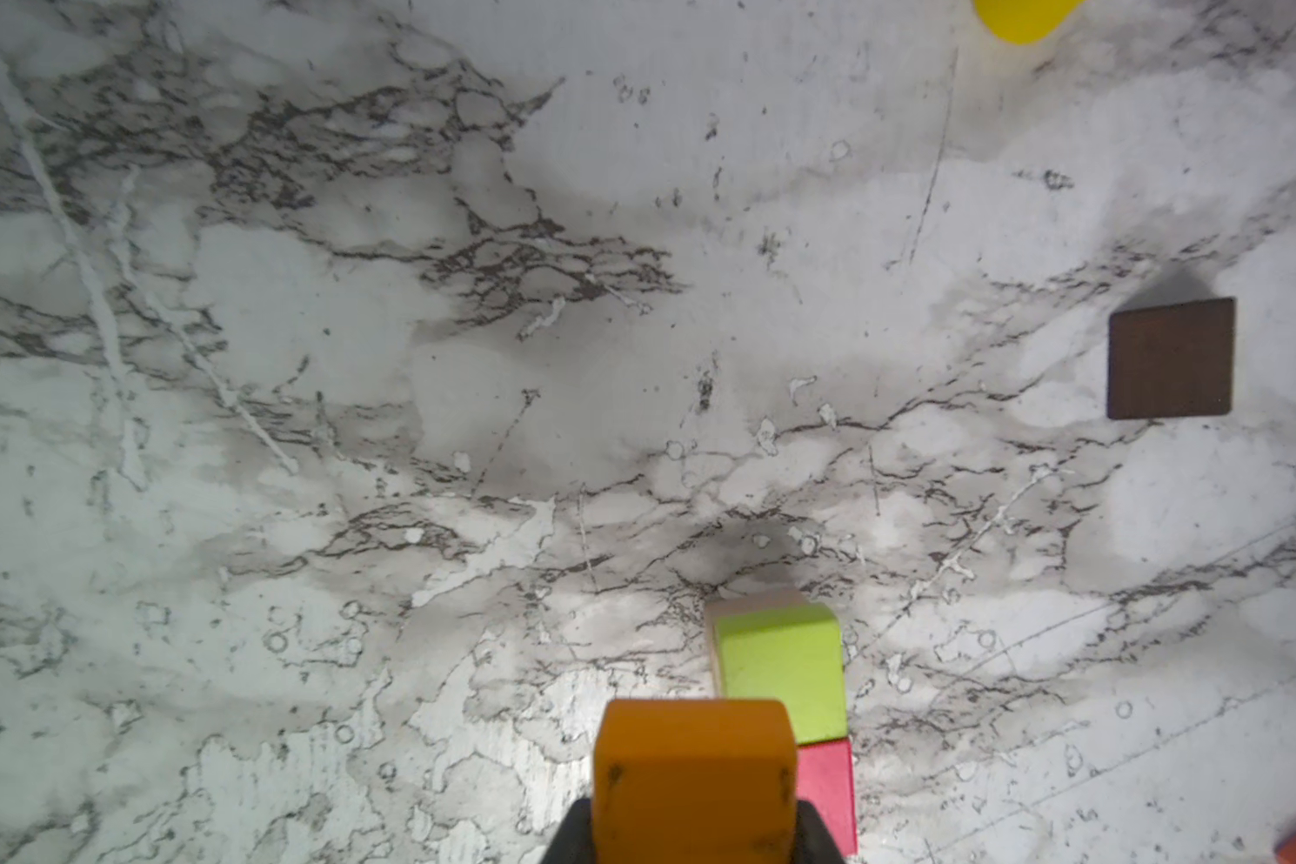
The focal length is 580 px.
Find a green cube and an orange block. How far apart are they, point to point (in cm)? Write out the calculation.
Green cube: pixel (777, 647), depth ≈ 14.5 cm
Orange block: pixel (695, 763), depth ≈ 8.1 cm
Difference in the image plane ≈ 2.1 cm
Depth difference = 14.5 - 8.1 = 6.4 cm
Distance = sqrt(difference in the image plane^2 + depth difference^2) = sqrt(2.1^2 + 6.4^2) = 6.7 cm
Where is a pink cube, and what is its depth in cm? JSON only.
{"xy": [823, 760], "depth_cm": 15.0}
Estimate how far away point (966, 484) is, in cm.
17.5
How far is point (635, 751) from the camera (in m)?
0.081
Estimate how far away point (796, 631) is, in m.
0.145
